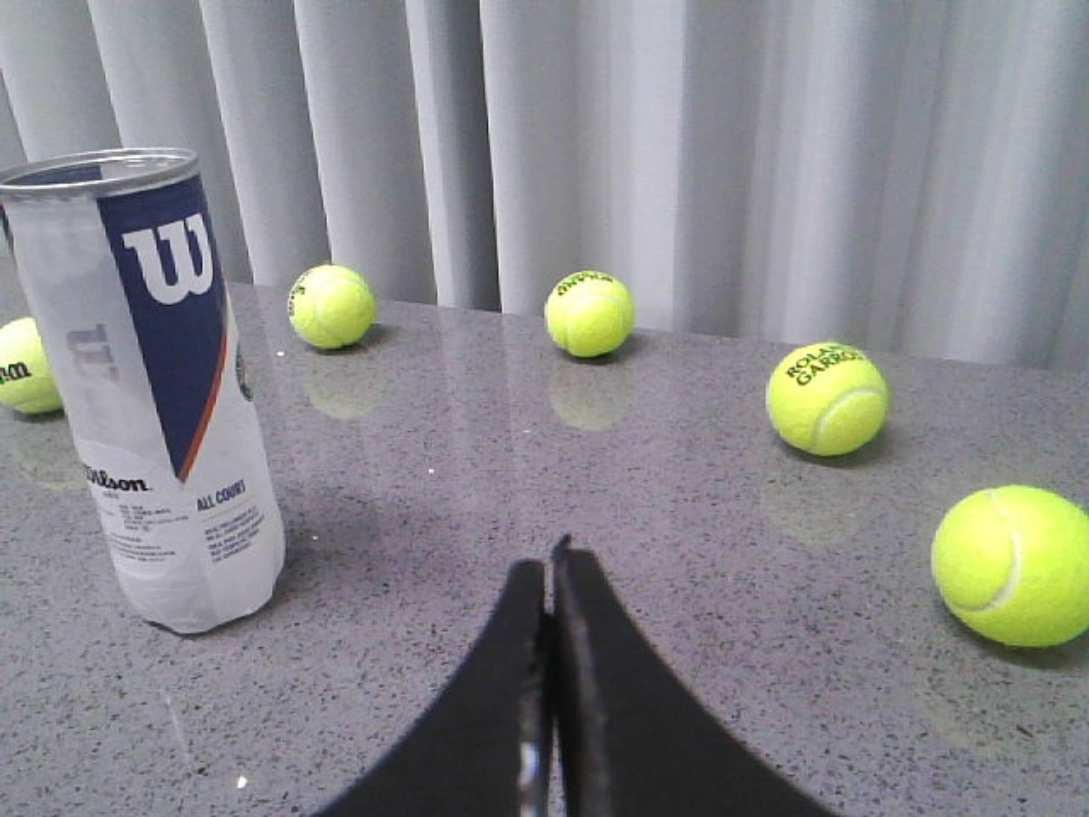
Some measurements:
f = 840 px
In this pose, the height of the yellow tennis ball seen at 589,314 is 59 mm.
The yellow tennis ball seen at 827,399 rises 61 mm from the work surface.
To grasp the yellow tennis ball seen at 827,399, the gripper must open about 65 mm.
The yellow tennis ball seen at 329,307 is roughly 65 mm across.
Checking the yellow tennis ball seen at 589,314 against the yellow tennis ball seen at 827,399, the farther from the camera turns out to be the yellow tennis ball seen at 589,314.
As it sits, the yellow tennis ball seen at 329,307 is 63 mm tall.
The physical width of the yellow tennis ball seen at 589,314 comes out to 67 mm.
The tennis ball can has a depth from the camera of 302 mm.
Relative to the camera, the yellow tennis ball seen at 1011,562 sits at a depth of 335 mm.
